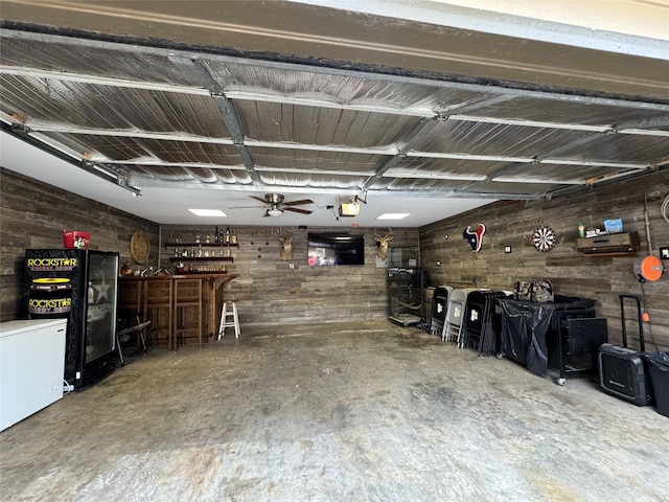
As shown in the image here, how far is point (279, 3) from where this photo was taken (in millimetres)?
729

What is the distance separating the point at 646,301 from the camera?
299 cm

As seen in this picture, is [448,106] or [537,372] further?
[537,372]

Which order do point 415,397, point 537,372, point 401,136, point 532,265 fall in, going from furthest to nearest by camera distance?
point 532,265 > point 537,372 > point 415,397 > point 401,136

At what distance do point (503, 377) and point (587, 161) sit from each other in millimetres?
2659

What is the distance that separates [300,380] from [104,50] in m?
3.45

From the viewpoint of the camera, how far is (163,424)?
2.53 meters

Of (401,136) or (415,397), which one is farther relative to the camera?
(415,397)

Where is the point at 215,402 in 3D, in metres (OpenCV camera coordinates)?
(-1.28, 1.62, 2.93)

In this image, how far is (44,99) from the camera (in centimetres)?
174

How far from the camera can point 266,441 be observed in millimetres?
2264

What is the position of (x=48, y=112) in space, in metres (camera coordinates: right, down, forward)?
(-1.97, -0.96, 1.88)

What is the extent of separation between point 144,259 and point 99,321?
90.6 inches

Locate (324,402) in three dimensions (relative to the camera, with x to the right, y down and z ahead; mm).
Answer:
(-106, 1609, 2906)

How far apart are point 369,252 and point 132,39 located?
6.56m

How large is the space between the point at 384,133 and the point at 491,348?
387 centimetres

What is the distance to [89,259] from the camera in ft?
11.2

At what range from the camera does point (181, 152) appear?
8.25 feet

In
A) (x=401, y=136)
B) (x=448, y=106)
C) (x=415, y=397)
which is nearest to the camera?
(x=448, y=106)

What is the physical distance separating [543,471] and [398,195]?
306cm

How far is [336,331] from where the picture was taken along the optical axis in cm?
612

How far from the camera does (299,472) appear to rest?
75.8 inches

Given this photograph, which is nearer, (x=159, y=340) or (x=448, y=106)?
(x=448, y=106)
